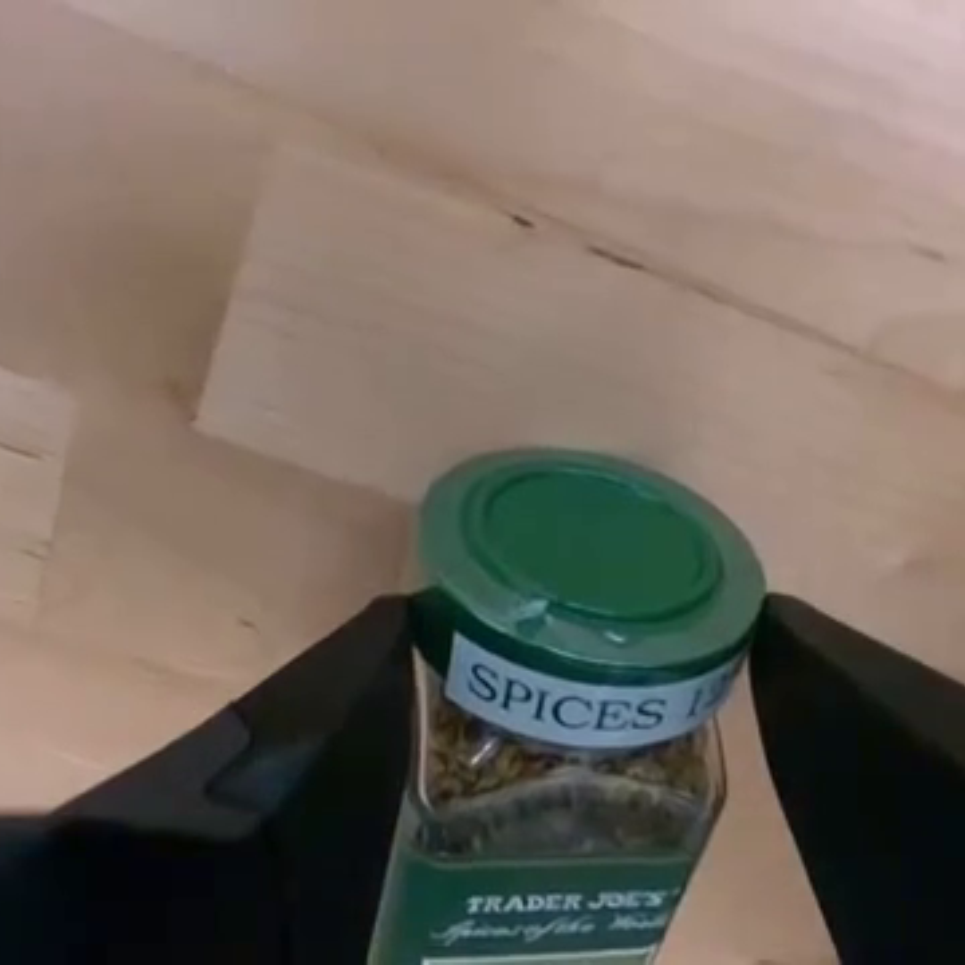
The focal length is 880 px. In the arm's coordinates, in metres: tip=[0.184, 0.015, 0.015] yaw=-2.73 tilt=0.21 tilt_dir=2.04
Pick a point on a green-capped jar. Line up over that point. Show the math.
Green-capped jar: pixel (583, 671)
Where the gripper would land: (600, 632)
Error right in the picture: about -0.003 m
Error up in the picture: about 0.009 m (as if seen from straight overhead; perspective puts the point's pixel below the landing spot)
Picture right, in the arm's axes = (cos(yaw), sin(yaw)) = (cos(-2.73), sin(-2.73)) = (-0.916, -0.400)
Picture up, in the arm's axes = (-sin(yaw), cos(yaw)) = (0.400, -0.916)
Move = error right * picture right + error up * picture up = -0.003 * (-0.916, -0.400) + 0.009 * (0.400, -0.916) = (0.006, -0.007) m
Goal = tip + move = (0.184, 0.015) + (0.006, -0.007) = (0.190, 0.008) m
Distance to move = sqrt(0.006^2 + (-0.007)^2) = 0.009 m
Lined up before the move (within 0.02 m)? 0.009 < 0.02, so yes
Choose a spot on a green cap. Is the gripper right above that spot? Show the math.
Green cap: pixel (591, 550)
Where the gripper would land: (600, 632)
Error right in the picture: about -0.001 m
Error up in the picture: about 0.010 m
Picture right, in the arm's axes = (cos(yaw), sin(yaw)) = (cos(-2.73), sin(-2.73)) = (-0.916, -0.400)
Picture up, in the arm's axes = (-sin(yaw), cos(yaw)) = (0.400, -0.916)
Move = error right * picture right + error up * picture up = -0.001 * (-0.916, -0.400) + 0.010 * (0.400, -0.916) = (0.005, -0.009) m
Goal = tip + move = (0.184, 0.015) + (0.005, -0.009) = (0.189, 0.006) m
Distance to move = sqrt(0.005^2 + (-0.009)^2) = 0.010 m
Lined up (within 0.02 m)? 0.010 < 0.02, so yes
